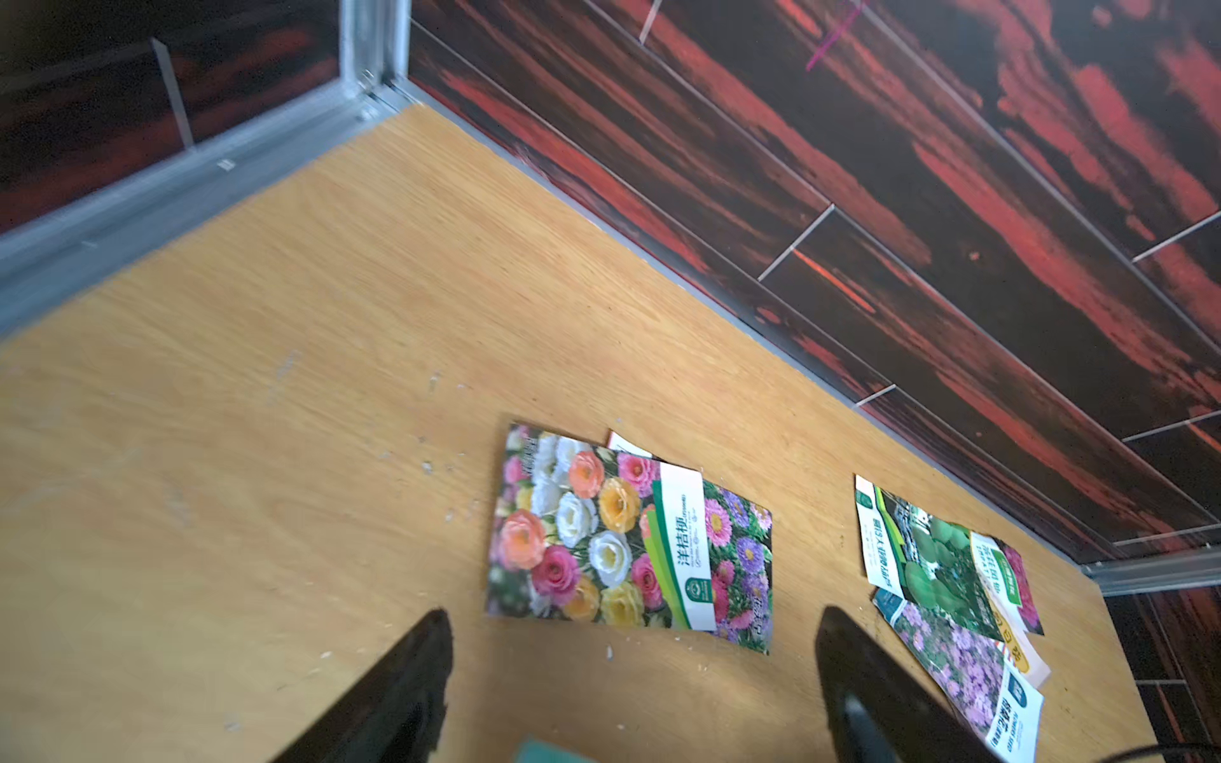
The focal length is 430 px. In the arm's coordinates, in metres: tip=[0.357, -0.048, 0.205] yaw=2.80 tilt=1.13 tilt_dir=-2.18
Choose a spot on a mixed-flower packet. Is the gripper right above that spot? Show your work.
Mixed-flower packet: at (625, 542)
Going straight down, the gripper lands at: (453, 670)
Gap right in the image ≈ 0.109 m
Gap up in the image ≈ 0.079 m
Image right, in the arm's axes = (cos(yaw), sin(yaw)) = (cos(2.80), sin(2.80)) = (-0.942, 0.335)
Image up, in the arm's axes = (-sin(yaw), cos(yaw)) = (-0.335, -0.942)
Move = gap right × image right + gap up × image up = 0.109 × (-0.942, 0.335) + 0.079 × (-0.335, -0.942) = (-0.129, -0.038) m
Target = tip + move = (0.357, -0.048) + (-0.129, -0.038) = (0.228, -0.086) m
Distance to move = √((-0.129)² + (-0.038)²) = 0.134 m
Lined up (within 0.02 m)? 0.134 ≥ 0.02, so no
